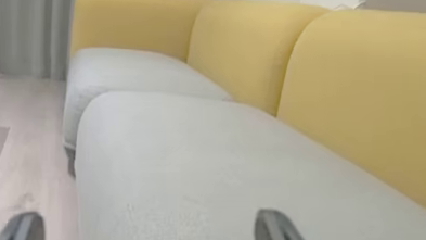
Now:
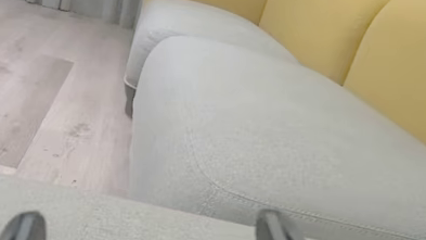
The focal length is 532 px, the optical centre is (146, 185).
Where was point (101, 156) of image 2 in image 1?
[50, 228]
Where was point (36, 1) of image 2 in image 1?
out of view
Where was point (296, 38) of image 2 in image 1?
[224, 71]
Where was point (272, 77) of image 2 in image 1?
[207, 126]
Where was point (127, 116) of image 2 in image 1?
[71, 178]
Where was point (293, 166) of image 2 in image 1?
[241, 235]
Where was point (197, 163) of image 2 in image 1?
out of view
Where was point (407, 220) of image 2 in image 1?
out of view
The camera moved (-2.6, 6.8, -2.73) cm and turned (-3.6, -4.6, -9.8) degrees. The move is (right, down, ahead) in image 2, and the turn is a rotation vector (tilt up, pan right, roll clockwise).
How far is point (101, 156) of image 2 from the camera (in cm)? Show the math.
Same point in image 1: (50, 228)
Lens distortion: small
Corrected for the turn = (50, 228) rotated by (3.6, 4.6, 9.8) degrees = (91, 181)
Parallax in y = 181 - 156 = 25 px
Pixels from centre = 181 - 185 = -4 px
Depth = (focal length * move down - pixels from centre * move ahead) / parallax = (532 * 6.8 - (-4) * (-2.73)) / 25 = (3617.6 - 10.92) / 25 = 3606.68 / 25 = 144.3 cm
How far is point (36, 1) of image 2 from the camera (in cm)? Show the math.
Same point in image 1: out of view, so can't triangulate
Depth by eye: about 351.1 cm
